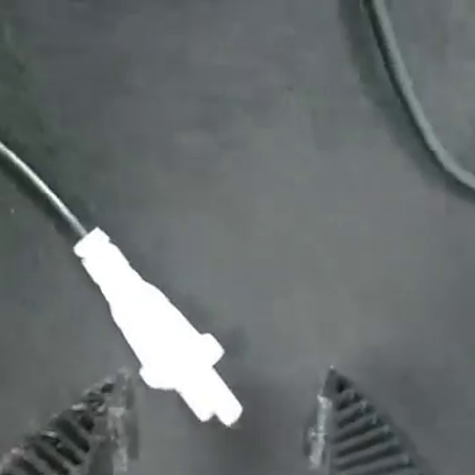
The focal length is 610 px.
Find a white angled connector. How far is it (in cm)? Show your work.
Pixel: (177, 356)
Edges: (86, 270), (239, 416)
Apparent span = sqrt((239 - 86)^2 + (416 - 270)^2) = 211 px
Actual span ≈ 5.6 cm
Distance from the camera = focal length * actual span / apparent span = 610 * 5.6 / 211 = 16.2 cm
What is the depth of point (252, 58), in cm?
13.3
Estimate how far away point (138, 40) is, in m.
0.131
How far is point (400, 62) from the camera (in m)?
0.134
